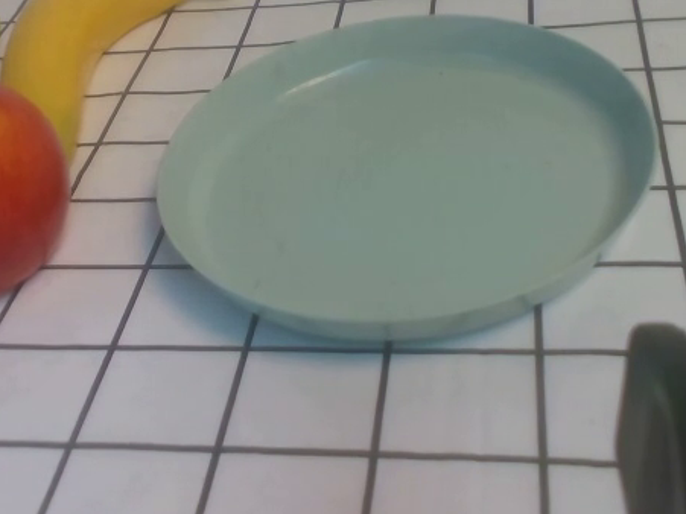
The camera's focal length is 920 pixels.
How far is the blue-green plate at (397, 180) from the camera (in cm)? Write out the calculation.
Real span ≈ 18.7 cm
Opposite edges: (158, 203), (656, 153)
Span in the image = √((656 - 158)² + (203 - 153)²) = 501 px
Depth = focal length · real span / span in the image = 920 · 18.7 / 501 = 34.3 cm
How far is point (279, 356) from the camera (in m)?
0.309
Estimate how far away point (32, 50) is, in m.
0.413
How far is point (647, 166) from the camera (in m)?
0.336
